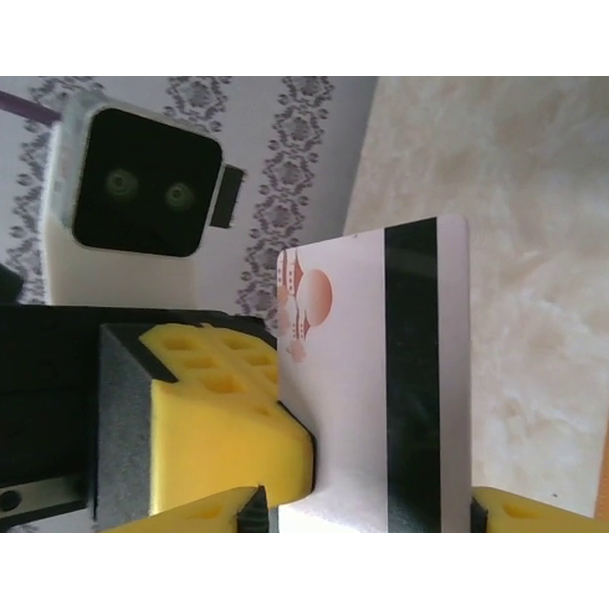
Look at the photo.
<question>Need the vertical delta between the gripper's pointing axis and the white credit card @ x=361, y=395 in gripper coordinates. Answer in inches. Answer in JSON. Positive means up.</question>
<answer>{"up_in": 0.7}</answer>
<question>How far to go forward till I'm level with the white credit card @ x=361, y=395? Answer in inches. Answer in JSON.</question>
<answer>{"result_in": 0.4}</answer>
